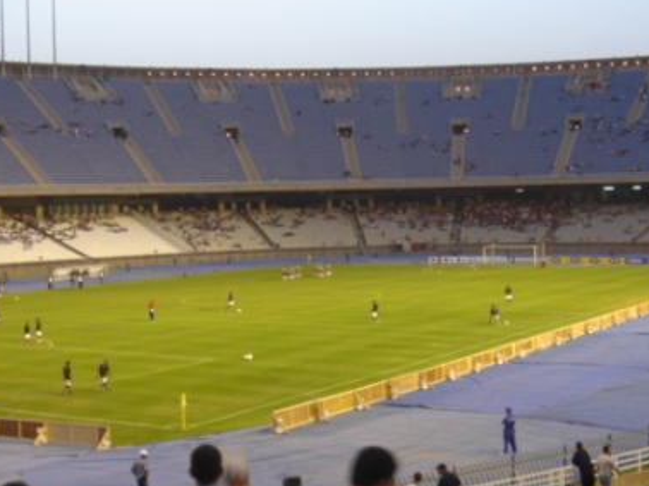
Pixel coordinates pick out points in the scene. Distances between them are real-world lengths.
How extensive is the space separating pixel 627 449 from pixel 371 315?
29986 mm

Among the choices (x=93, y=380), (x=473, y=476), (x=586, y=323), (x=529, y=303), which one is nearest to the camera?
(x=473, y=476)

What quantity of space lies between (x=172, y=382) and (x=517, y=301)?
29.9m

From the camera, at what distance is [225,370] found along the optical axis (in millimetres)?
43793

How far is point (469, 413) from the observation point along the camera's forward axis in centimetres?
3513

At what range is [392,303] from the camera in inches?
2604

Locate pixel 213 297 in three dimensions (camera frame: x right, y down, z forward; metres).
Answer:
(-6.89, 3.43, 70.96)

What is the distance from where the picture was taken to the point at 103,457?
1196 inches

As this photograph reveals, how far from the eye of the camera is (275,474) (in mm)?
28249

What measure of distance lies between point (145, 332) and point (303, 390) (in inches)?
678

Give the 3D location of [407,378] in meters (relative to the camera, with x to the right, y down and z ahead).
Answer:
(2.81, 4.58, 38.20)

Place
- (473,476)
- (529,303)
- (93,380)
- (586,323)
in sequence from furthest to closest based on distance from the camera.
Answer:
(529,303) > (586,323) > (93,380) > (473,476)

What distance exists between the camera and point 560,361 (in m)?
44.6

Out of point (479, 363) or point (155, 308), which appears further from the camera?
point (155, 308)

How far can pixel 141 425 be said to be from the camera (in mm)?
34593

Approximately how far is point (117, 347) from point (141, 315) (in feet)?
39.1

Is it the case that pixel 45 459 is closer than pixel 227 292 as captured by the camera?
Yes

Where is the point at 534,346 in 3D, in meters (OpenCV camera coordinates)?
(8.78, 4.30, 47.14)

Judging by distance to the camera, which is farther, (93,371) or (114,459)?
(93,371)

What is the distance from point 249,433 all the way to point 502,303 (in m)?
35.1

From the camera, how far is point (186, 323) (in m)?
58.0

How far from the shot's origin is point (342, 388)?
39467 mm

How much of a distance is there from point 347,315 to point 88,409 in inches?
989
